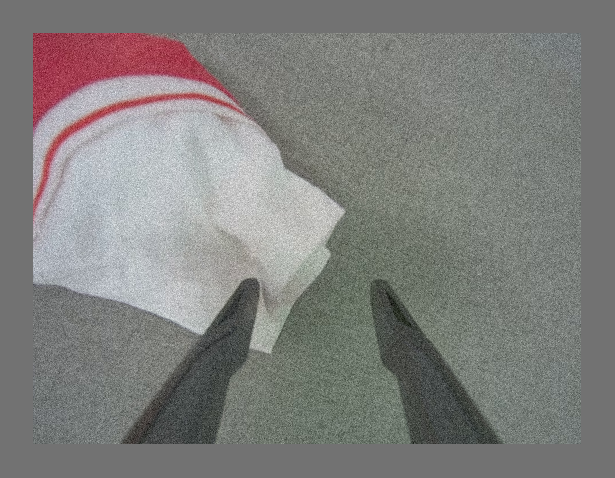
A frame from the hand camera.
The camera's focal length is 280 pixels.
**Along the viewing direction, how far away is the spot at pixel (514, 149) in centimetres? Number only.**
20.5

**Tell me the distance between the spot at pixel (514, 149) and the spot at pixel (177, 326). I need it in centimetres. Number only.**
26.2

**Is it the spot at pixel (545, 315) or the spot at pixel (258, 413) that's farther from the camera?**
spot at pixel (545, 315)

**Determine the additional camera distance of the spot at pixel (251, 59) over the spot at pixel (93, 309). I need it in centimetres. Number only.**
2.7

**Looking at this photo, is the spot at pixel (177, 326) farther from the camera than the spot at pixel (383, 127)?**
nope

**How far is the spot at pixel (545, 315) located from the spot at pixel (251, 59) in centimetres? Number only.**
27.5

